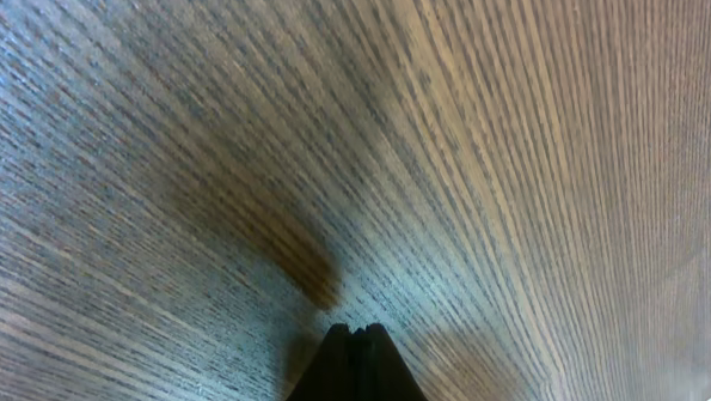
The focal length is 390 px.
**Which is at a greater distance from the camera, point (365,95) or point (452,315)?**
point (452,315)

**Say the depth of point (153,172). Report lengths in inches. No need to be exact.**
3

**What is the distance between the camera and point (350,304)? Report lengths in inches. No need to be exact.**
4

**distance from camera to point (289,108)? Report lengths in inches. No need to be exact.**
3

**distance point (452,315) and point (153,172)
Report lengths in inches. No need to be exact.**
4

